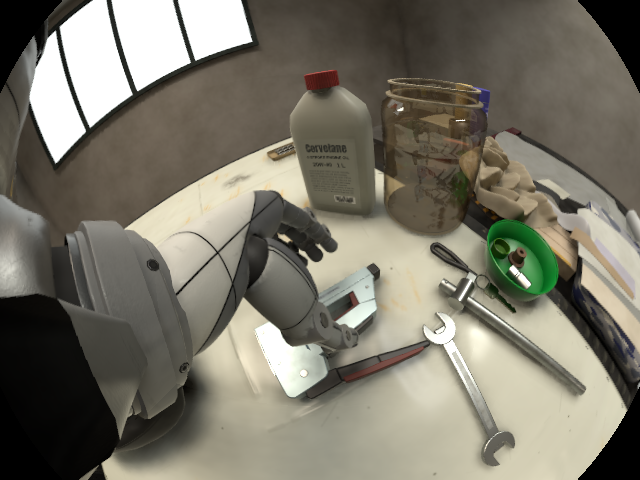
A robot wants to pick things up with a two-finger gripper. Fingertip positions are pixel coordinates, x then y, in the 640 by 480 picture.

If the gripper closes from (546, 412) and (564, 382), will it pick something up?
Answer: No

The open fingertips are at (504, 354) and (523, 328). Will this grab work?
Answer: Yes

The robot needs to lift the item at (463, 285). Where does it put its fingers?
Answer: [[517, 358], [527, 335]]

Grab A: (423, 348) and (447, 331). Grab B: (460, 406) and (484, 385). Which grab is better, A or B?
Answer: B

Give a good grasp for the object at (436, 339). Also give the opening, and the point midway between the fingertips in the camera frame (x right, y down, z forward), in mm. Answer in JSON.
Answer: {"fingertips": [[457, 401], [483, 381]], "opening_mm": 37, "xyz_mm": [153, 153, 136]}

